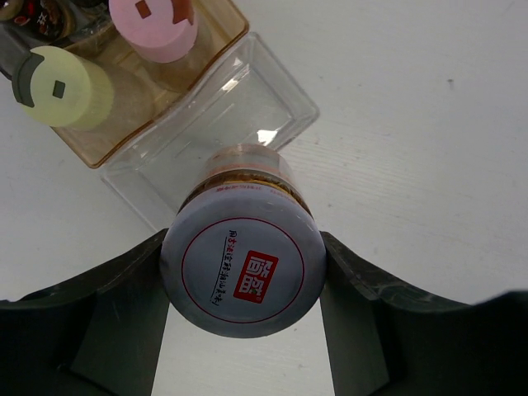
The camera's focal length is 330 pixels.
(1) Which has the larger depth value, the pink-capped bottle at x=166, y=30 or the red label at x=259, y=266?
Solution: the pink-capped bottle
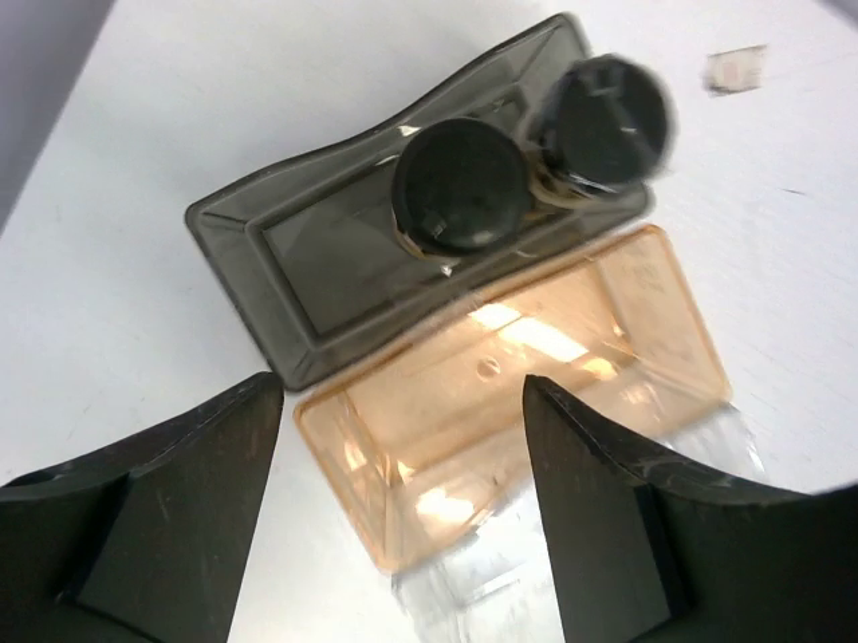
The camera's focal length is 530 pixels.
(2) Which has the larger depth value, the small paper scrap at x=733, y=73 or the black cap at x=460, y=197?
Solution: the small paper scrap
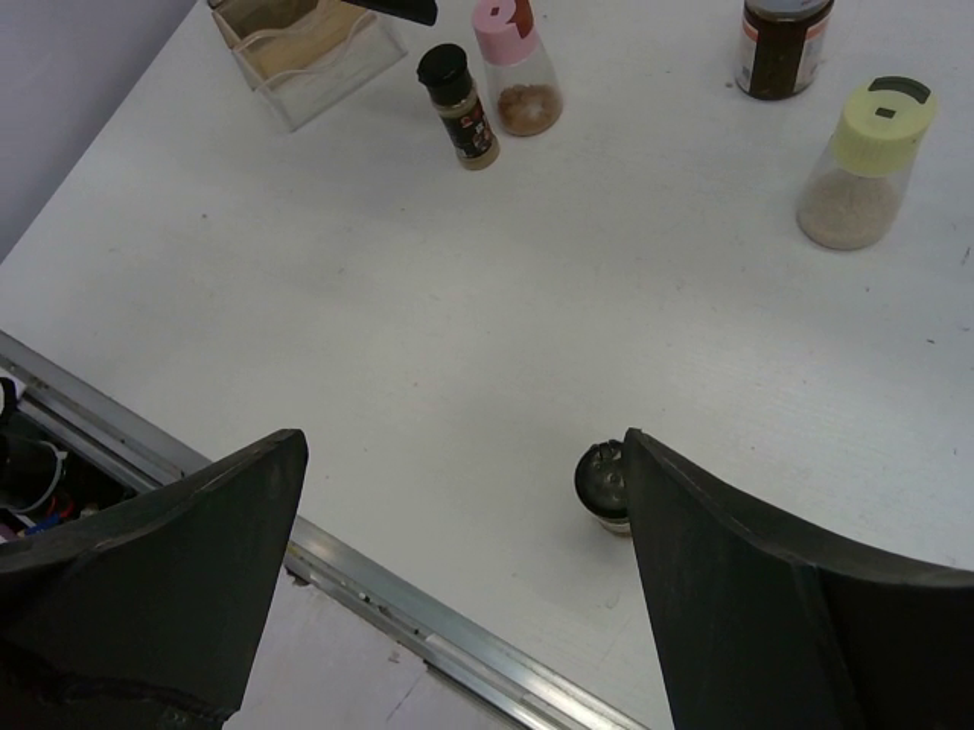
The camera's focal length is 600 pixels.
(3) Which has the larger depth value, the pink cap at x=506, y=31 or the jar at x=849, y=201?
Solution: the pink cap
